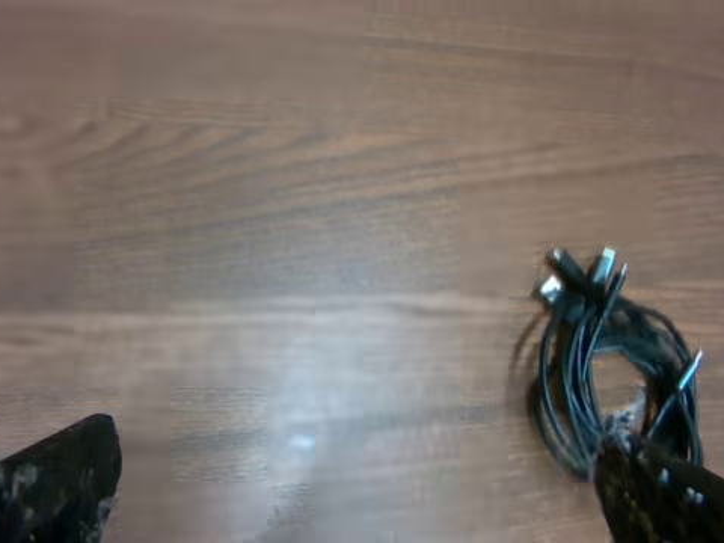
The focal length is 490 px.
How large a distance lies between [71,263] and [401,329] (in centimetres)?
19.4

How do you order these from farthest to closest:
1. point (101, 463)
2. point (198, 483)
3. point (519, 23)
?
point (519, 23) > point (198, 483) > point (101, 463)

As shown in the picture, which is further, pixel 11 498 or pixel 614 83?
pixel 614 83

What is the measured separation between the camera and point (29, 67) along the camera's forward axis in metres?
0.30

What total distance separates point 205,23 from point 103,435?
0.34 meters

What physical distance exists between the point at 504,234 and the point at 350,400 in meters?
0.16

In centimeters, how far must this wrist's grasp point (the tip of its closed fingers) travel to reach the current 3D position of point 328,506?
19.2

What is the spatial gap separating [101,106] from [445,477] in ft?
1.02

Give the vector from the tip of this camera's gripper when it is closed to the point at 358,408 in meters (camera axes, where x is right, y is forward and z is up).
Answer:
(-0.002, 0.189, -0.045)

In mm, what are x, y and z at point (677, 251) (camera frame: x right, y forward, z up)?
(252, 387, 16)

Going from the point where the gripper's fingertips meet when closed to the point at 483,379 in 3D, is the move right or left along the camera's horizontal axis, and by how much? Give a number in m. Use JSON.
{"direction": "right", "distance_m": 0.077}

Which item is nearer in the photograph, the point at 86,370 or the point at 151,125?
the point at 86,370

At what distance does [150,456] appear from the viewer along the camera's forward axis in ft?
0.82

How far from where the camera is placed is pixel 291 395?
0.909 feet

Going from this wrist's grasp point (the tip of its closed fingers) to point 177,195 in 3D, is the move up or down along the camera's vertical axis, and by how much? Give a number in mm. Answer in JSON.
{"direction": "up", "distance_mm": 81}

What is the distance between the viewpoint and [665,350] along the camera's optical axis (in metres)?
0.33

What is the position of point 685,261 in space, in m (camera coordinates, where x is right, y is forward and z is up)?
(0.257, 0.385, 0.008)

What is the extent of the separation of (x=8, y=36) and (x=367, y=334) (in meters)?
0.29

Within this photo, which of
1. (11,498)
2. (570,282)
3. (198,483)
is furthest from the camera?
(570,282)

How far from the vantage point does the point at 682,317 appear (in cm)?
36.6

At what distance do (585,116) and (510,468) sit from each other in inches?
11.59

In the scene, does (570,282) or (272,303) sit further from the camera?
(570,282)

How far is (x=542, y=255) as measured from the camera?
0.35 m

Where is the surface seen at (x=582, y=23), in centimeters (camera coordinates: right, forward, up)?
(20.7, 45.4, 23.2)

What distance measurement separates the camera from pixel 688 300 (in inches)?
14.65

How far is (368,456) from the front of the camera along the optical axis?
0.28 meters

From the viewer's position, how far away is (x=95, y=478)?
0.09 m
